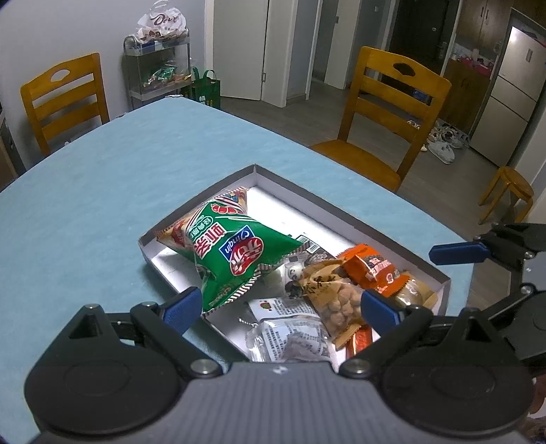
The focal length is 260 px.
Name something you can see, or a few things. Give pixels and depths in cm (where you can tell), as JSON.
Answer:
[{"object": "green bag", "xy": [236, 253], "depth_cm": 21.8}, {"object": "clear packets", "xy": [292, 337]}, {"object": "blue table", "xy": [100, 177], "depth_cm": 35.4}]

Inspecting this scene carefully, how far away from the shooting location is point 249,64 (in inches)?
78.40

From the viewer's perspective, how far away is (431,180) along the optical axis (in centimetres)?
164.2

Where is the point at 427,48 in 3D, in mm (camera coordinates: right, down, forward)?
(1775, -2021, 2046)

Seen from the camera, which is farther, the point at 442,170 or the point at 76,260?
the point at 442,170

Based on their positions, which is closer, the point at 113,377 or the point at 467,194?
the point at 113,377

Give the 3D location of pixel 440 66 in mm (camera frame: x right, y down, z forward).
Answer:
(1888, -1787, 2050)

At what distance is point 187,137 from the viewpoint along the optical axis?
0.443m

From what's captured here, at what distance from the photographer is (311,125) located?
6.483ft

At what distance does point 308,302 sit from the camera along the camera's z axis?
0.237 metres

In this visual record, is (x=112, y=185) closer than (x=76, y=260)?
No

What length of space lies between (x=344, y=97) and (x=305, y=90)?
1.850 feet

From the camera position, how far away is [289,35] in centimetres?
168.6

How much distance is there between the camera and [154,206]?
1.037 feet

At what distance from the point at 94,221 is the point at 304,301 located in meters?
0.291

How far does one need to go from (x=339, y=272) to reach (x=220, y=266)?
0.369ft

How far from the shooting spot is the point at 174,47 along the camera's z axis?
1.079 m

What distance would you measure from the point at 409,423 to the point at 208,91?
1.678 m
